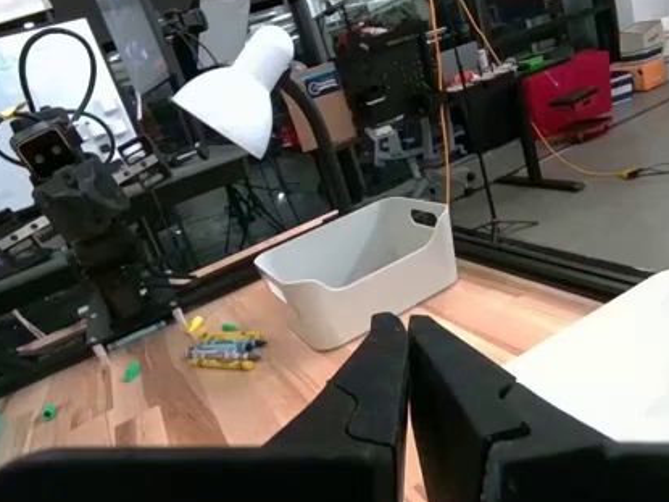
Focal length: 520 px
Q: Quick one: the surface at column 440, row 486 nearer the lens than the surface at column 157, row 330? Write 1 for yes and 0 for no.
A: 1
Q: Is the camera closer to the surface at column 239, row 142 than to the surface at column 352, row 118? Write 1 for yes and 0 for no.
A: 1
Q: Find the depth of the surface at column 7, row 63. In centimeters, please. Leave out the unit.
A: 289.8
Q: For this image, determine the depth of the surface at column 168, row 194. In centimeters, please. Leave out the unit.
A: 112.0
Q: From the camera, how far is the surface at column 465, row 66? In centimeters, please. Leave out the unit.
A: 306.9
